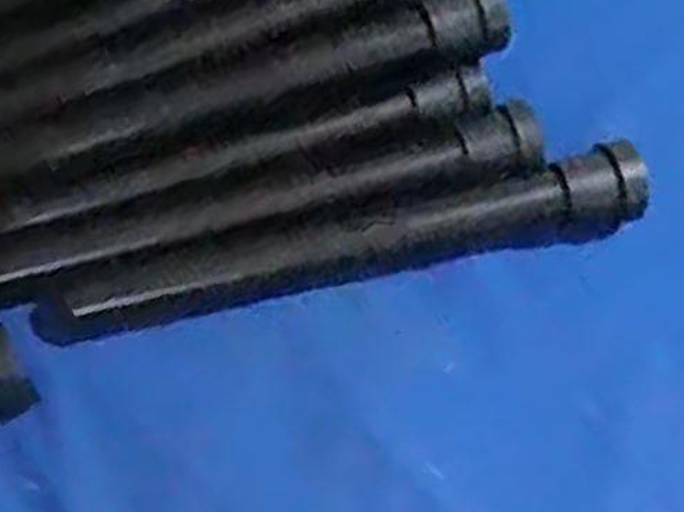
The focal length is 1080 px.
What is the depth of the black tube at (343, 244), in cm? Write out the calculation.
Opposite edges: (36, 334), (650, 178)
Physical span ≈ 26.5 cm
Span in pixels = √((650 − 36)² + (334 − 178)²) = 634 px
Depth = focal length × physical span / span in pixels = 1080 × 26.5 / 634 = 45.1 cm
